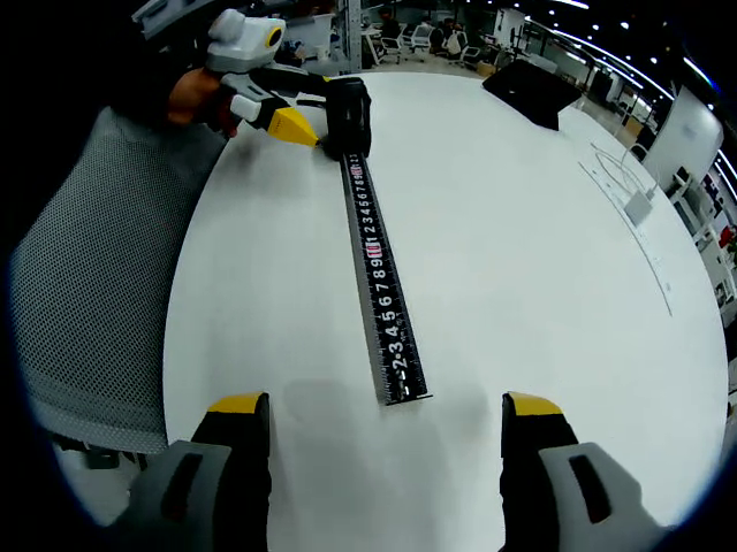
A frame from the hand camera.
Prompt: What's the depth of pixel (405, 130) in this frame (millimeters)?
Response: About 277mm.

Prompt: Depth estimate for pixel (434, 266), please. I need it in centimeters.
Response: About 17.7cm.

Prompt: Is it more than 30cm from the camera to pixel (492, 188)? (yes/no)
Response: No.

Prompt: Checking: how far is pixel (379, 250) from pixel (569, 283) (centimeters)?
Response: About 17.0cm.

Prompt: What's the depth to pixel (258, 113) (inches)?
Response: About 6.2in.

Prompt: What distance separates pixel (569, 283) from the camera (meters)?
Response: About 0.169m.

